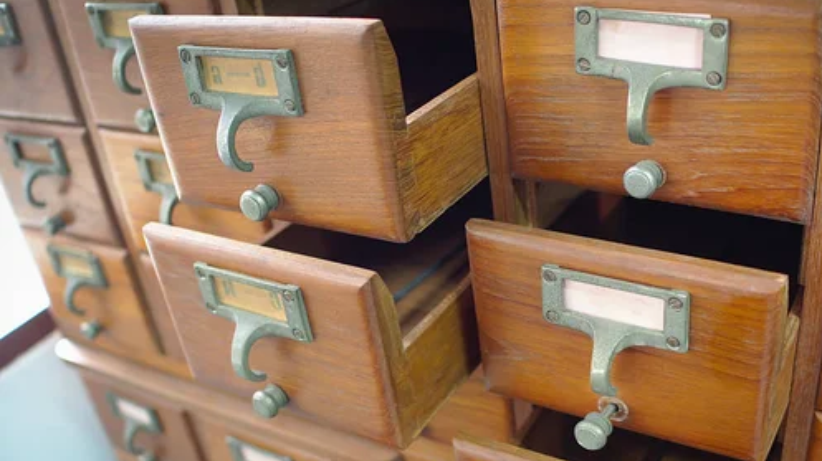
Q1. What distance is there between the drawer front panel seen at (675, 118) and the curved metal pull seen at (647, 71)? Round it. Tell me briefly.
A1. About 3 cm.

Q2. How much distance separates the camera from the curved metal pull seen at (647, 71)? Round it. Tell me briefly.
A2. The curved metal pull seen at (647, 71) sits about 65 cm away.

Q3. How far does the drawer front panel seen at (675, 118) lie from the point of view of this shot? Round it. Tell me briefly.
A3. 67 cm or so.

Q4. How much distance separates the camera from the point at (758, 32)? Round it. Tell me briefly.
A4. Somewhere near 63 cm.

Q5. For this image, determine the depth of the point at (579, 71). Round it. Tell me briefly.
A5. 68 cm from the camera.

